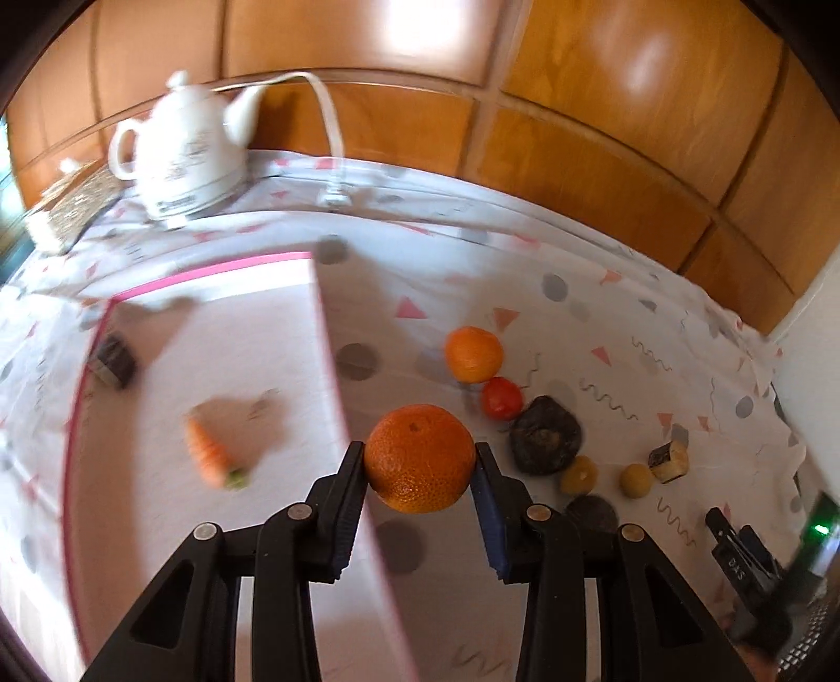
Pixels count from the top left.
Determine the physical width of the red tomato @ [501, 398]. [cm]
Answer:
2.8 cm.
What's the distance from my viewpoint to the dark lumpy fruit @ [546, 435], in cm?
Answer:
18.3 cm.
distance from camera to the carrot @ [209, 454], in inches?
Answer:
5.4 in.
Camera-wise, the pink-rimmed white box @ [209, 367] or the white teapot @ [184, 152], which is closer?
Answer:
The pink-rimmed white box.
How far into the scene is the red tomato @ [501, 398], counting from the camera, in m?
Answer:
0.198 m.
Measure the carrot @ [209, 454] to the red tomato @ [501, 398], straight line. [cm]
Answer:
17.3 cm.
